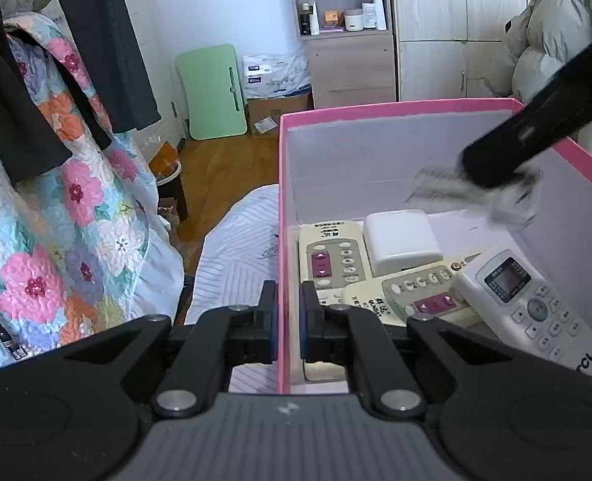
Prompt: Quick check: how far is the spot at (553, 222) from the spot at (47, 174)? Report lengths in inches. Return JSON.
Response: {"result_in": 35.2}

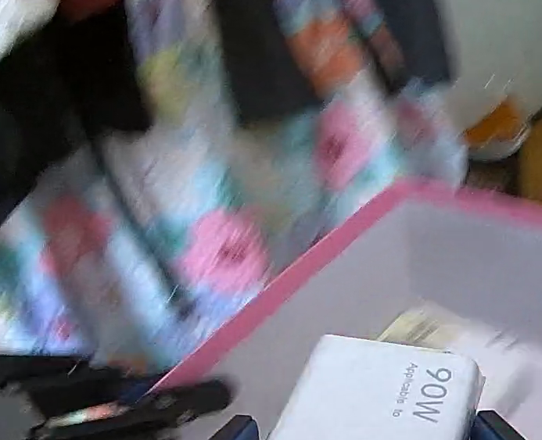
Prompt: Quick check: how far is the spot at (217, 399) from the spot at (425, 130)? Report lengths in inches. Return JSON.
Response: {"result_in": 39.9}

